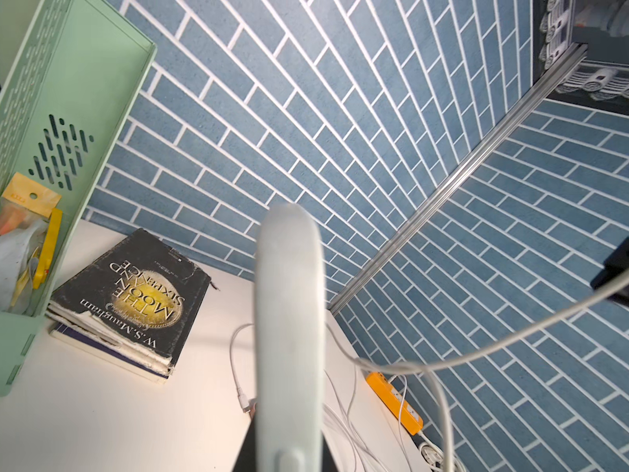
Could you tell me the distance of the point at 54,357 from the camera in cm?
22.9

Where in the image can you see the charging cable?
[486,351]

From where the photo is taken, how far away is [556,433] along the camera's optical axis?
571mm

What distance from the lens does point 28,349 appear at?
0.574 ft

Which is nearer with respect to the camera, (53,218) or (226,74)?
(53,218)

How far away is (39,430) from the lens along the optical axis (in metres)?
0.185

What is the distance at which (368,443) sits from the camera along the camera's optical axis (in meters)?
0.501

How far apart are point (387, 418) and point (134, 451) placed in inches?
22.78

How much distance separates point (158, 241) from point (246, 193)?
191 millimetres

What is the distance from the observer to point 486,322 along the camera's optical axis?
2.292ft

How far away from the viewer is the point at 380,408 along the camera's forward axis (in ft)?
2.113

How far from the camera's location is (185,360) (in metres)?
0.338

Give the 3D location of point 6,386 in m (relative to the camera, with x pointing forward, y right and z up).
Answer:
(0.179, -0.252, -0.114)

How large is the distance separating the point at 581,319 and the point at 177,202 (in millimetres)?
853

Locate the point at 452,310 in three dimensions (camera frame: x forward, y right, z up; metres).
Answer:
(0.748, 0.365, -0.192)

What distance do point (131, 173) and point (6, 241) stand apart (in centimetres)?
21.0

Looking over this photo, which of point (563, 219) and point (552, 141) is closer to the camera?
point (563, 219)

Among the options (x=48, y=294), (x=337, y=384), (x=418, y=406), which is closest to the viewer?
(x=48, y=294)
